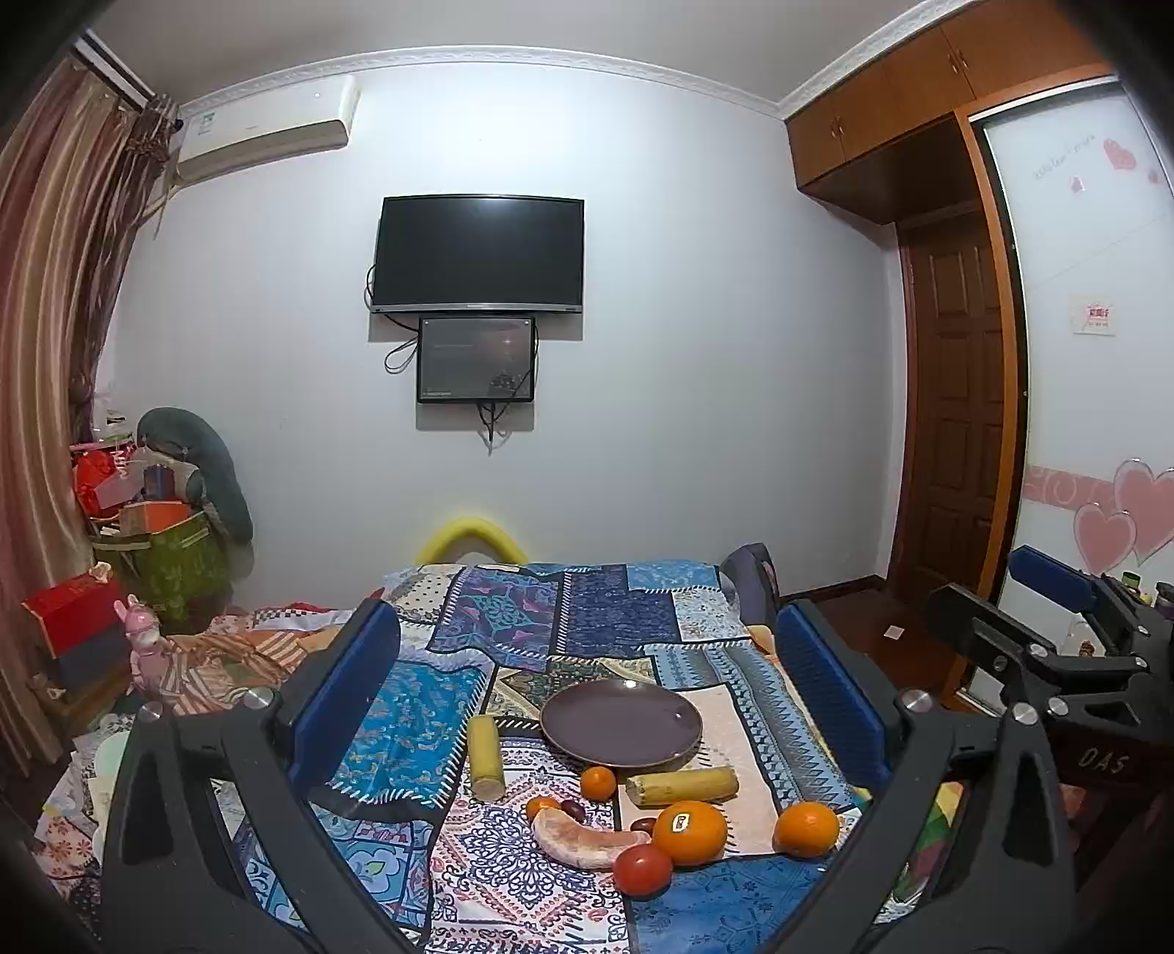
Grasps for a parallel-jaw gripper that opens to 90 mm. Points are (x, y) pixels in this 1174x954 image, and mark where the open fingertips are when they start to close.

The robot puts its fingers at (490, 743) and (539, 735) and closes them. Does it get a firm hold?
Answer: No

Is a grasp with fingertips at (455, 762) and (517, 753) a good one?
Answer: Yes

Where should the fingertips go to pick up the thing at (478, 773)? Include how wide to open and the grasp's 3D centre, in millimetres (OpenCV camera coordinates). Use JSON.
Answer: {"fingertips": [[460, 758], [510, 756]], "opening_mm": 56, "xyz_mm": [-112, 309, 413]}

